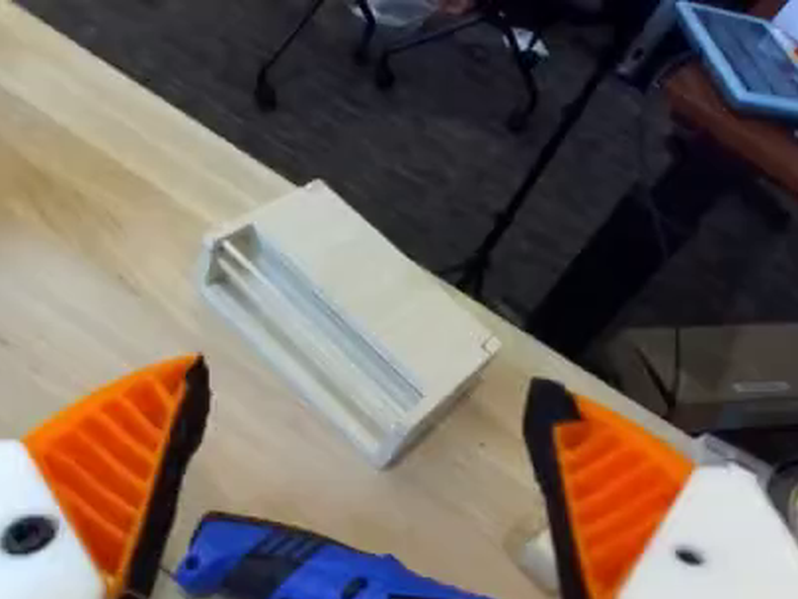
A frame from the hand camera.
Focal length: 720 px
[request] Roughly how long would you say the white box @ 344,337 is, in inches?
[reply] approximately 7.3 in
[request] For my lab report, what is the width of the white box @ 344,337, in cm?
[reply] approximately 12.2 cm
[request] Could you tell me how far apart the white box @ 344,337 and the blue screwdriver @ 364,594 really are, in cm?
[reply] approximately 17.0 cm
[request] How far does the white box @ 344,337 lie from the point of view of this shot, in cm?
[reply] approximately 47.7 cm
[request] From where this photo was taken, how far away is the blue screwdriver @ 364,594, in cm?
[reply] approximately 37.3 cm
